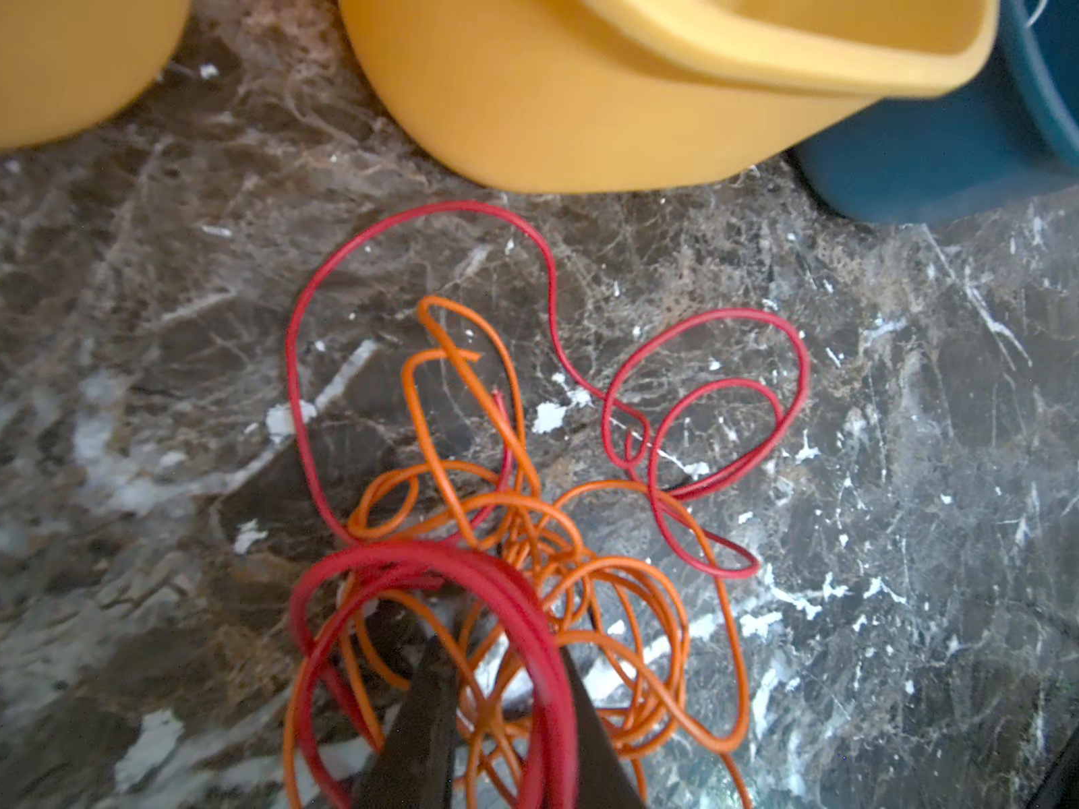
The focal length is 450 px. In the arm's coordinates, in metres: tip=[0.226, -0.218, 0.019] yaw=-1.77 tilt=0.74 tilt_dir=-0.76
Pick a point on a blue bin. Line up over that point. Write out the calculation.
Blue bin: pixel (887, 175)
Spot straight below the gripper: (489, 666)
Gap right in the picture ≈ 0.147 m
Gap up in the picture ≈ 0.133 m
Picture right, in the arm's axes = (cos(yaw), sin(yaw)) = (cos(-1.77), sin(-1.77)) = (-0.198, -0.980)
Picture up, in the arm's axes = (-sin(yaw), cos(yaw)) = (0.980, -0.198)
Move = gap right · picture right + gap up · picture up = 0.147 · (-0.198, -0.980) + 0.133 · (0.980, -0.198) = (0.101, -0.170) m
Target = tip + move = (0.226, -0.218) + (0.101, -0.170) = (0.327, -0.388) m
Length of the move = √(0.101² + (-0.170)²) = 0.198 m
Lined up to begin with (within 0.02 m)? 0.198 ≥ 0.02, so no
